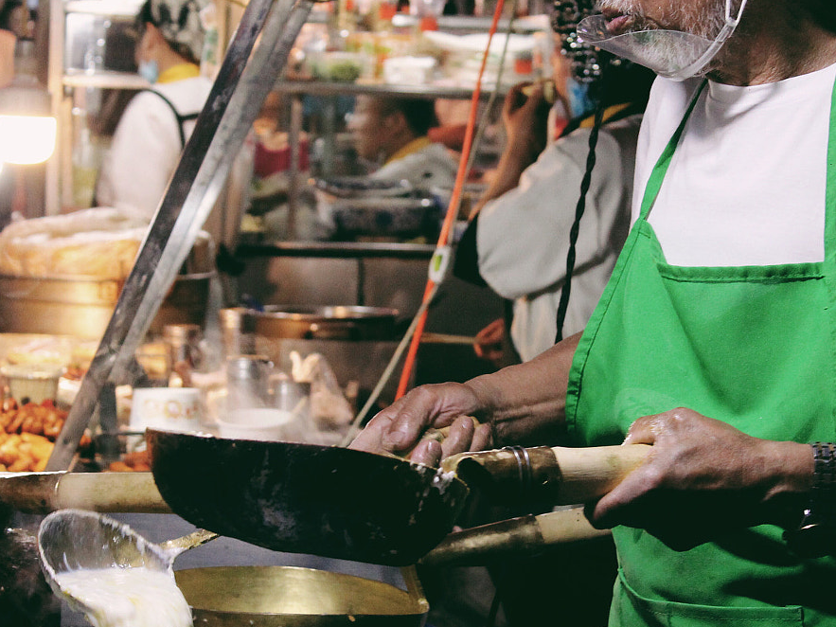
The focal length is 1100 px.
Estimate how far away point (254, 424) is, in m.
3.326
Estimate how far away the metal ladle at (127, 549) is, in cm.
171.6
